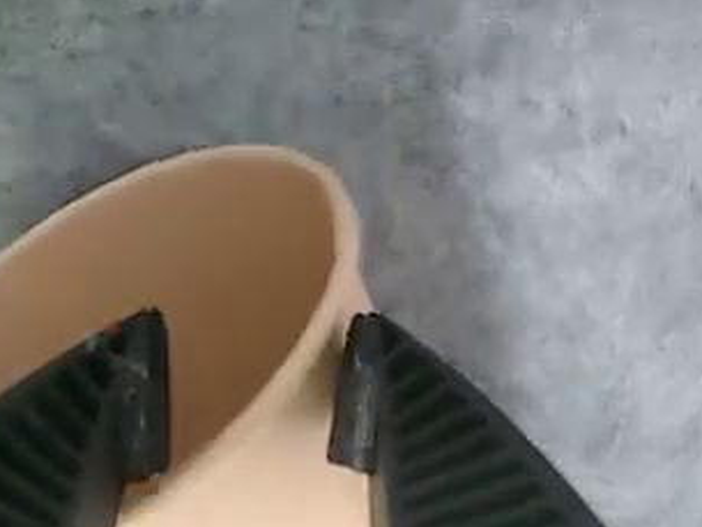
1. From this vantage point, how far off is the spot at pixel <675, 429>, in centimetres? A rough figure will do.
Depth: 22 centimetres.
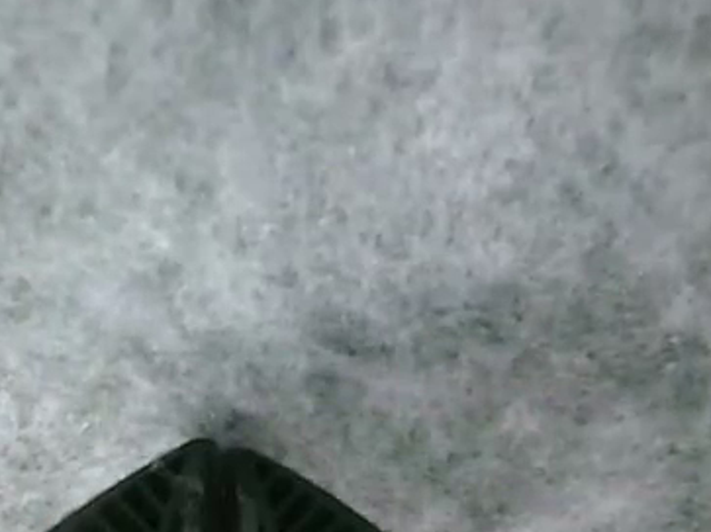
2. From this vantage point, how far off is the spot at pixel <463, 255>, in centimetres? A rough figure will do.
Depth: 11 centimetres.
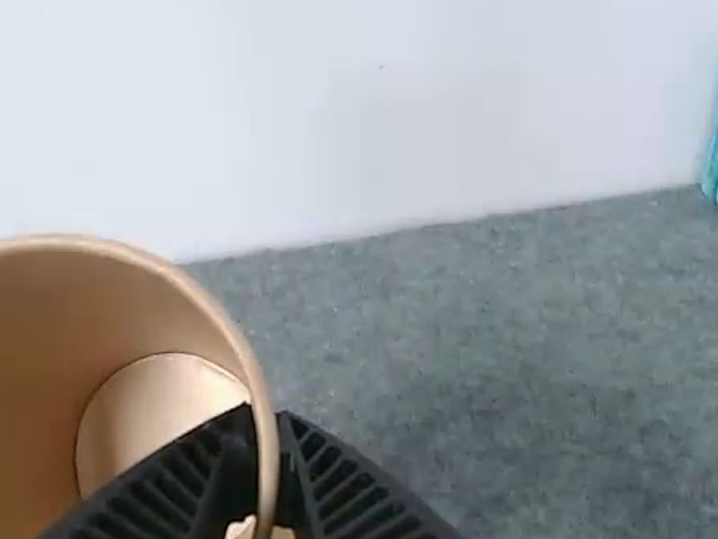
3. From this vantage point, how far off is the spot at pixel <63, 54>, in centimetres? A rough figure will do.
Depth: 44 centimetres.
